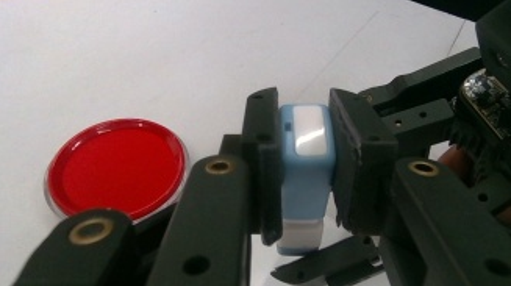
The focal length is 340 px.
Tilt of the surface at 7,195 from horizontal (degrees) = 0
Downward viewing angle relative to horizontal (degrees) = 49
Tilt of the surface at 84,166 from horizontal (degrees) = 2
